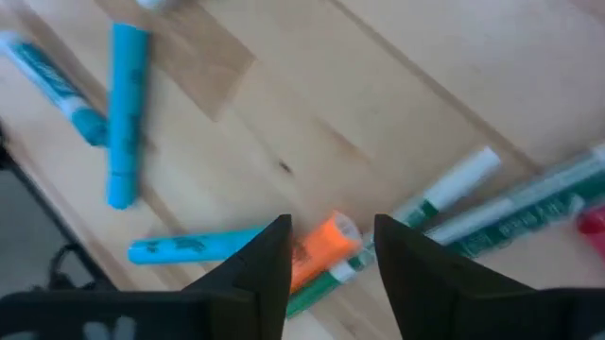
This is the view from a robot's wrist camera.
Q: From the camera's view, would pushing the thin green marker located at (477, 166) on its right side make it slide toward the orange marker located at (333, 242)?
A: Yes
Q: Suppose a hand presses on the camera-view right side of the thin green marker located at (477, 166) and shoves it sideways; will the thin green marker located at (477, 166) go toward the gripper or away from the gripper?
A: Toward the gripper
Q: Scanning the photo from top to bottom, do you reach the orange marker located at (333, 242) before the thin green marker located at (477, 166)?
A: No
